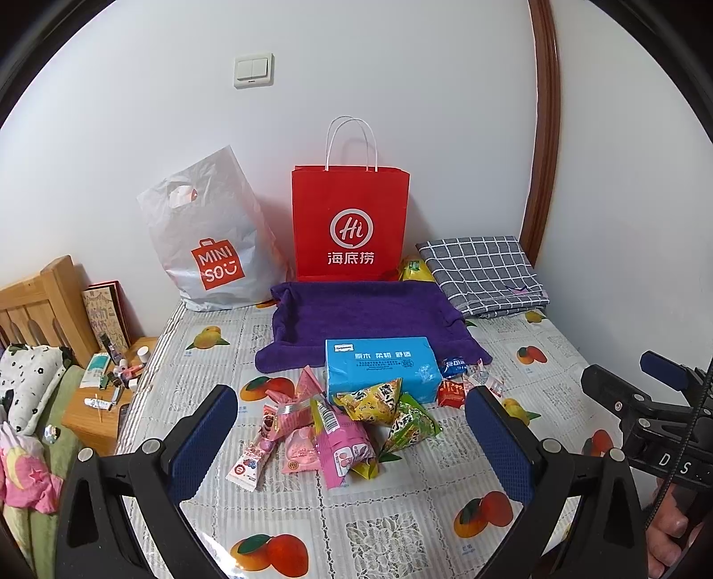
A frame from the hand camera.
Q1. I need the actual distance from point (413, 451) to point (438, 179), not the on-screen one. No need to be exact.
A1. 24 in.

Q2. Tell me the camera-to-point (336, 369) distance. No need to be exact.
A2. 14 in.

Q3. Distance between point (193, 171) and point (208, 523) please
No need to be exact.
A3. 19 in.

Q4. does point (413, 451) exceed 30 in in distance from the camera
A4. Nope.

